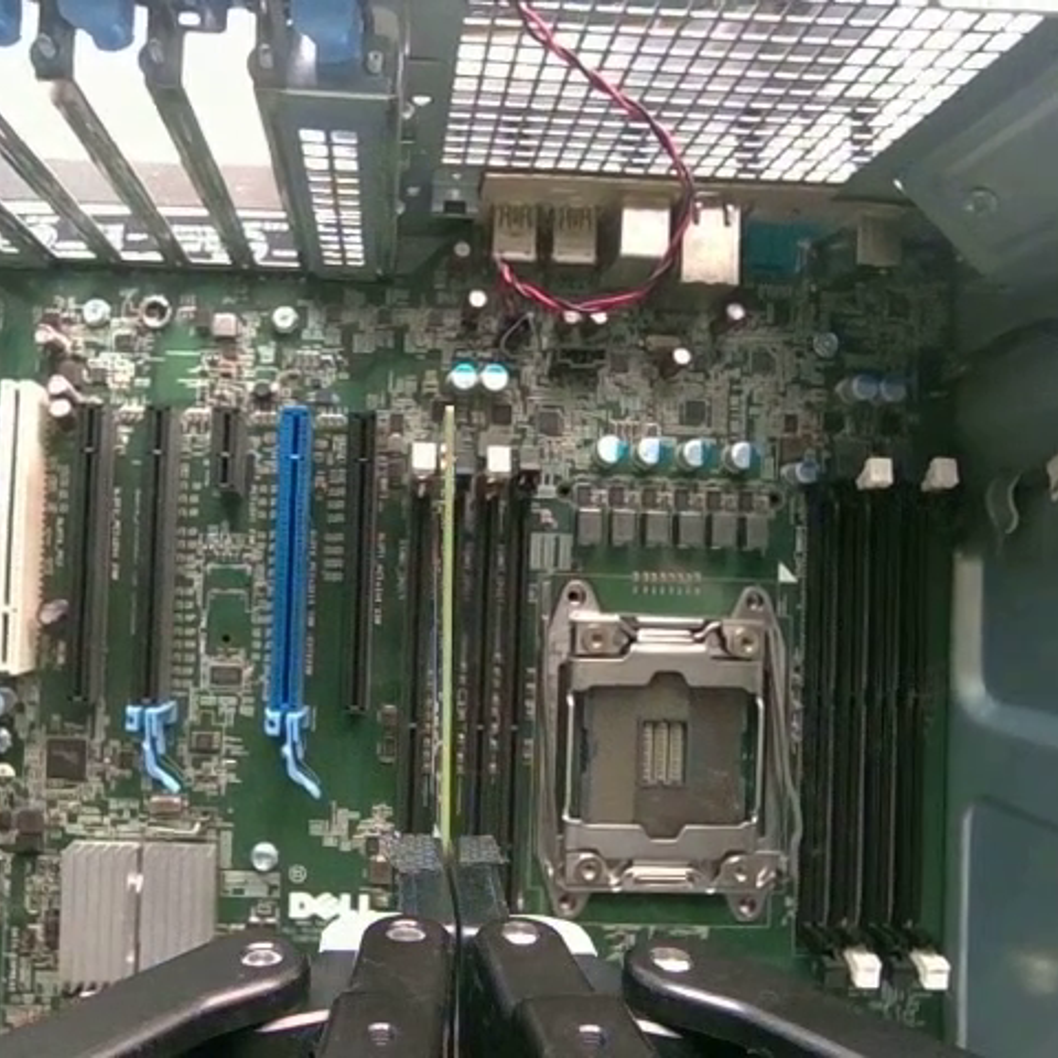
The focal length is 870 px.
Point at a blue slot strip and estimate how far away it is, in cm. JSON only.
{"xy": [287, 560], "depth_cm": 25.9}
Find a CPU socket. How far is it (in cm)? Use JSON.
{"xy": [664, 750], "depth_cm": 26.6}
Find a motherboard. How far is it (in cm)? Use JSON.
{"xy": [228, 651], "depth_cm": 26.6}
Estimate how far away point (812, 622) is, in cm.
26.7
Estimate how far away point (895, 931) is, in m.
0.262
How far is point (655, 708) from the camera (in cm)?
26.5
